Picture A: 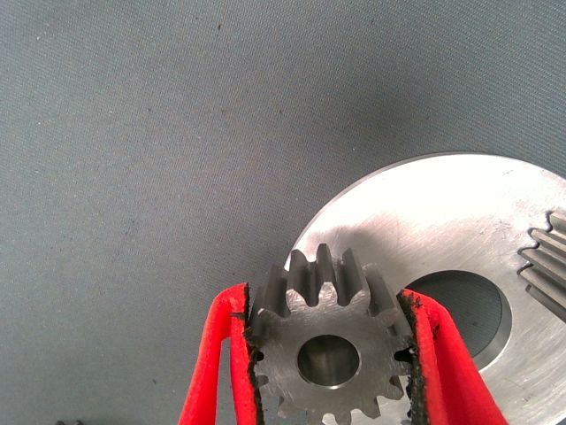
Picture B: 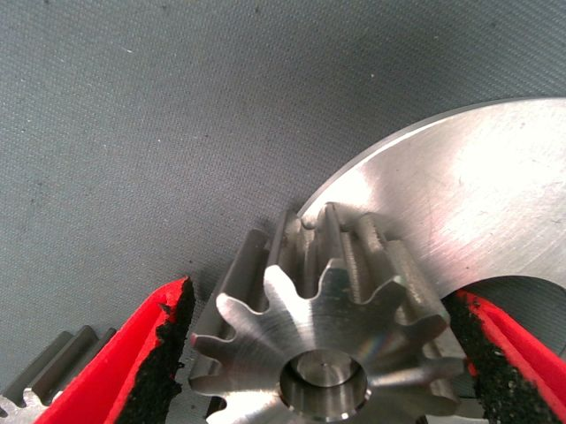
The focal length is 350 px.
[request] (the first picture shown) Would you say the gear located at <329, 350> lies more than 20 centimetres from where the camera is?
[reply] no
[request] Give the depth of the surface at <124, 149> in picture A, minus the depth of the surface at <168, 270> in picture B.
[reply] 3.2 centimetres
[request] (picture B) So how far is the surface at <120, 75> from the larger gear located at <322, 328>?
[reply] 7.4 centimetres
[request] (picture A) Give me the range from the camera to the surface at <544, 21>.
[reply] 11.4 centimetres
